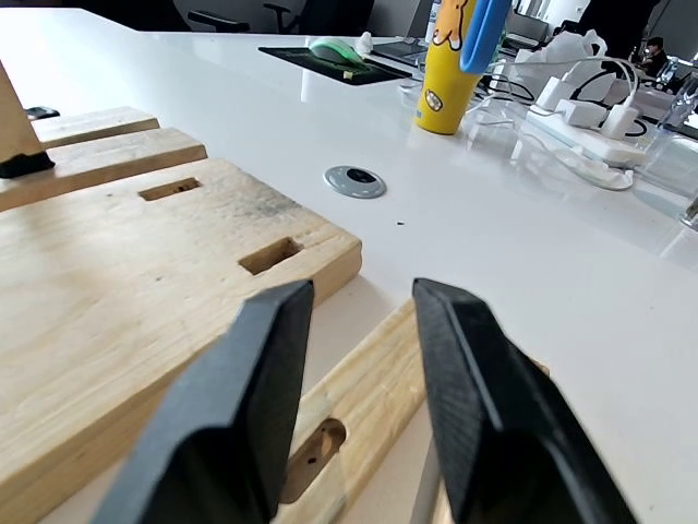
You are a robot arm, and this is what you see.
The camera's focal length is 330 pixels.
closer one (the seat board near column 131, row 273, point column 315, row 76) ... the seat board near column 131, row 273
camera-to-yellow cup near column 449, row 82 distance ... 43.9 centimeters
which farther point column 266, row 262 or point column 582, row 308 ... point column 582, row 308
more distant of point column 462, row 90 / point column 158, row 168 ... point column 462, row 90
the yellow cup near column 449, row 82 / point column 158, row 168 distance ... 38.2 centimeters
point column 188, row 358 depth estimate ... 12.2 centimeters
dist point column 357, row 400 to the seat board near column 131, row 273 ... 11.2 centimeters
